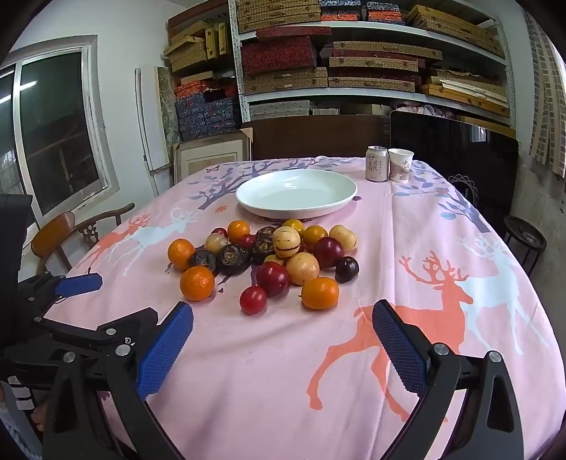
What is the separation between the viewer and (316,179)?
0.550 m

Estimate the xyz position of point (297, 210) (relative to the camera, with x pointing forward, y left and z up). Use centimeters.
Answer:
(36.3, -2.3, 3.2)

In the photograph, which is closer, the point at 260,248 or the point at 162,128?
the point at 260,248

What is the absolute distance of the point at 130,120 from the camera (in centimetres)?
111.9

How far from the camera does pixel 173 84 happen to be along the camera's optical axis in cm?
136.3

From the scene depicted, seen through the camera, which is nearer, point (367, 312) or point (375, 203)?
point (367, 312)

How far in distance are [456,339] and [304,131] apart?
1332 mm

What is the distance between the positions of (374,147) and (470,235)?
0.356 m

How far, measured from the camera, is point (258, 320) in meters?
0.225

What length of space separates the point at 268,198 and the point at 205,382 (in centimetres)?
39.6

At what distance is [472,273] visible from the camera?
0.747ft

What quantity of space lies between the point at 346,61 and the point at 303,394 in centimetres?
144.7

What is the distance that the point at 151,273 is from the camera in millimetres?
309

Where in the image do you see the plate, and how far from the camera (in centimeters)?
[296,193], 50.9 centimeters

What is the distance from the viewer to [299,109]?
1.275m

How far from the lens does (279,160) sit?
0.790 m

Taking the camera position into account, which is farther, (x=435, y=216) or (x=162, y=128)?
(x=162, y=128)

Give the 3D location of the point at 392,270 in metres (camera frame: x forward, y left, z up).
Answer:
(0.264, -0.143, -0.052)
